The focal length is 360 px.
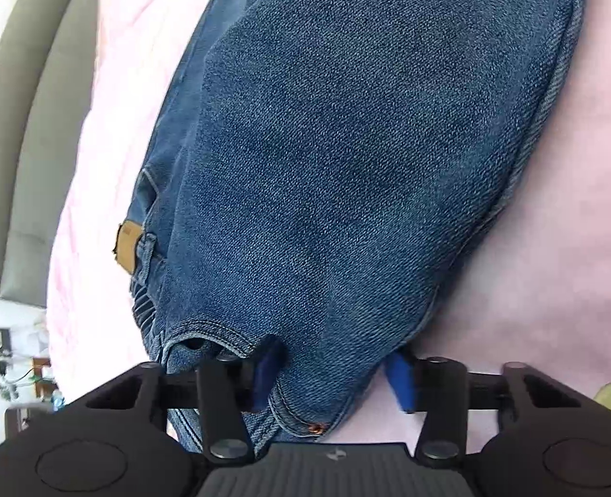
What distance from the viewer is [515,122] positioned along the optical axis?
0.100 meters

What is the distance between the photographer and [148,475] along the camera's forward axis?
5.0cm

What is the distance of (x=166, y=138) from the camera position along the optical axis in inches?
11.01

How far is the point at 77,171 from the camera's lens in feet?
2.417

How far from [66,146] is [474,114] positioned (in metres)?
1.222

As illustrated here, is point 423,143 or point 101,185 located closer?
point 423,143

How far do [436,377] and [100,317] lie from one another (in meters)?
0.465

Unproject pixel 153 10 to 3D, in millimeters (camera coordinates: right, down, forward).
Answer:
(-311, -465, 545)

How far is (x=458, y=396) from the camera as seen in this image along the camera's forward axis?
0.076 m

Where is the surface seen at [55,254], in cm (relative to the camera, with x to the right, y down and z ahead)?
(-65.0, 1.2, 76.2)

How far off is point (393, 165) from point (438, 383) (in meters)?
0.076

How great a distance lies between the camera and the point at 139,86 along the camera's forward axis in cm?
44.5

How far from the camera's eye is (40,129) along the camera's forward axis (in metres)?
0.901

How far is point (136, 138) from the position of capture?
395 mm

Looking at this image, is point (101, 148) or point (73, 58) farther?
point (73, 58)

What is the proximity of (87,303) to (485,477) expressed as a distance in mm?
607

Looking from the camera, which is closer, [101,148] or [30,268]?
[101,148]

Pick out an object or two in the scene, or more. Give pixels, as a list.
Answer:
- grey padded headboard (31, 129)
- copper rivet (316, 428)
